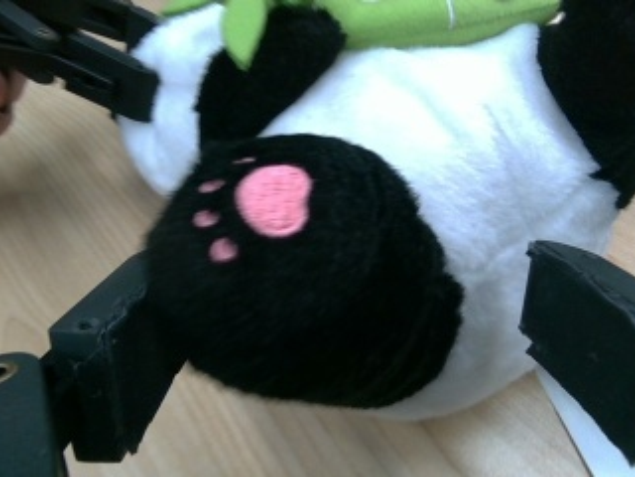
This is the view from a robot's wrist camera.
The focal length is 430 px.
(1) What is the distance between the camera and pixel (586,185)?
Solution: Roughly 0.110m
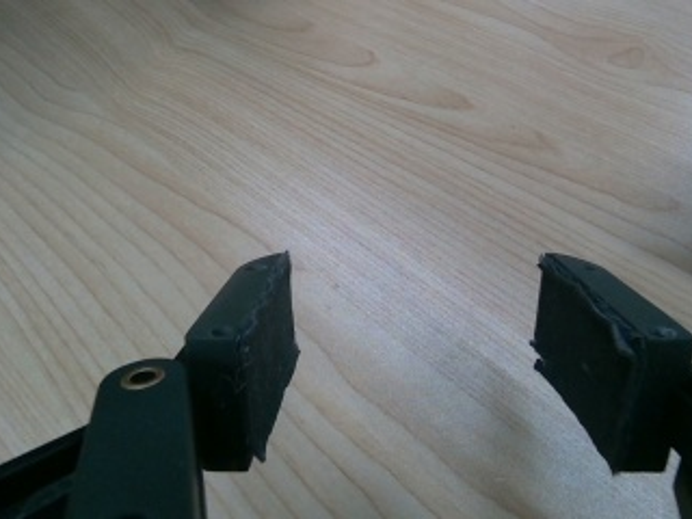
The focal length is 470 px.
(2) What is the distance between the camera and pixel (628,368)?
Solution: Roughly 0.067m
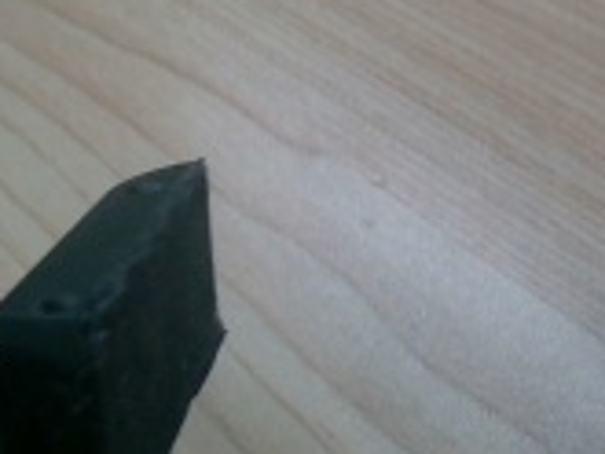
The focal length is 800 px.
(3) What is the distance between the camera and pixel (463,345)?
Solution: Roughly 0.124m
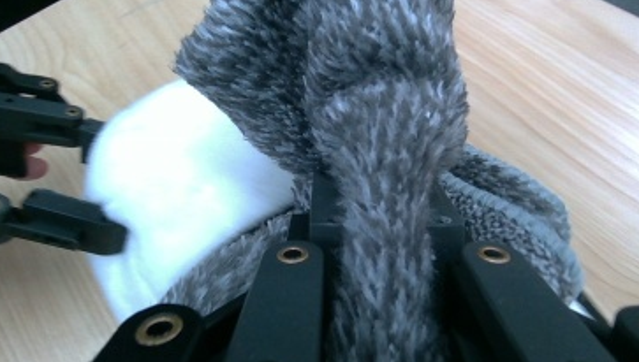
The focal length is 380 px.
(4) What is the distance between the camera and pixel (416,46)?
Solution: Roughly 0.076m
